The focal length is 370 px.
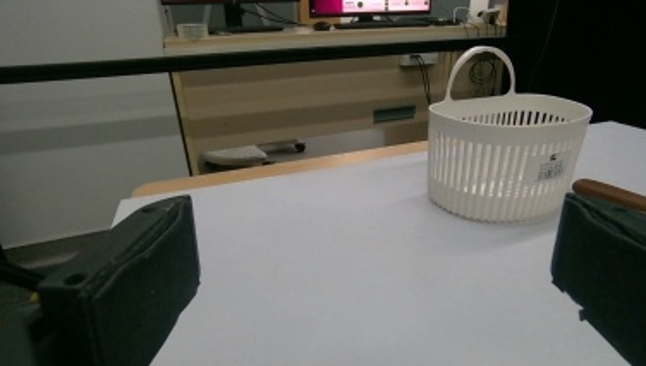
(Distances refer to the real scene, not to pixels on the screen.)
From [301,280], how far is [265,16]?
1809 mm

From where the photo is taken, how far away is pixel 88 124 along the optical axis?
130.4 cm

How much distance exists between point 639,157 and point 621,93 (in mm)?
1112

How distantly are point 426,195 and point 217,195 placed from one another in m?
0.246

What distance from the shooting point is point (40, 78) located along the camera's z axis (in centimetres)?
97.5

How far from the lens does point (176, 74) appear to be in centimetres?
134.7

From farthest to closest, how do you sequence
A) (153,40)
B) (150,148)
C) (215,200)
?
(150,148) > (153,40) > (215,200)

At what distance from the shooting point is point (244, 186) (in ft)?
1.534

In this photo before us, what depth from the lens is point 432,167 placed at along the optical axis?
0.390 metres

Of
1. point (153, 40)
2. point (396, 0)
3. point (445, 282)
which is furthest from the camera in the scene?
point (396, 0)

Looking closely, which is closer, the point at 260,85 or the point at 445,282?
the point at 445,282

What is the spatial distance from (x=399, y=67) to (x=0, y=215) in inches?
63.41

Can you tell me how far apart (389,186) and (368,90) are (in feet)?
4.023

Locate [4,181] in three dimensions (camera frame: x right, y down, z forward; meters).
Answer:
(-1.089, -0.006, 1.298)

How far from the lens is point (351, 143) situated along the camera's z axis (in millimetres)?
2089

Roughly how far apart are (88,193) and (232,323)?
4.570 ft

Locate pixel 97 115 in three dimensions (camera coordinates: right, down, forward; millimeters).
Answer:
(-778, -231, 1303)

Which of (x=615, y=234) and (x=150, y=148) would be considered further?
(x=150, y=148)

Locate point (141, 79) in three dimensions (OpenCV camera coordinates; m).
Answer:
(-0.624, -0.355, 1.300)

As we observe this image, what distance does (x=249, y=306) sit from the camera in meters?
0.273

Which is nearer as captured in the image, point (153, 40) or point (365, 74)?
point (153, 40)

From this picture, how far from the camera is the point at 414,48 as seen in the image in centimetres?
126.2

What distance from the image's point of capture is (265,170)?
572mm
